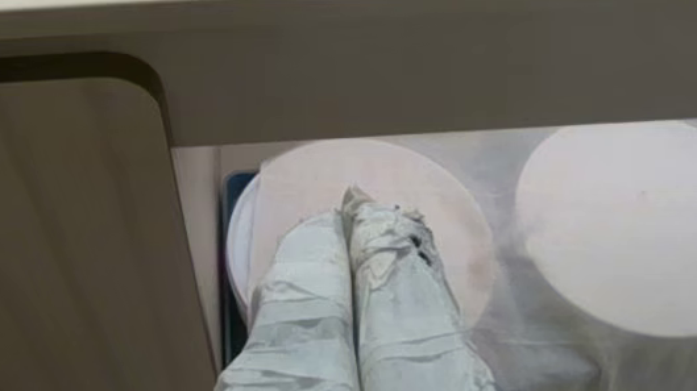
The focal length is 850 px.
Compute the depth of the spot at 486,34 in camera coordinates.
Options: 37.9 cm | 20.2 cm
37.9 cm
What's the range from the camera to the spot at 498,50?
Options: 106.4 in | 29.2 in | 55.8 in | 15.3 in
15.3 in
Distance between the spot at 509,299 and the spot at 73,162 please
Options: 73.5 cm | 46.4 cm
46.4 cm
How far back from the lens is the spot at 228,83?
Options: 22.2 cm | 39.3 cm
39.3 cm
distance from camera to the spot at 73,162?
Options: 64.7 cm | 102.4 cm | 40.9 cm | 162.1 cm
40.9 cm
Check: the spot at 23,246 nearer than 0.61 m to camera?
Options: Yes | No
Yes
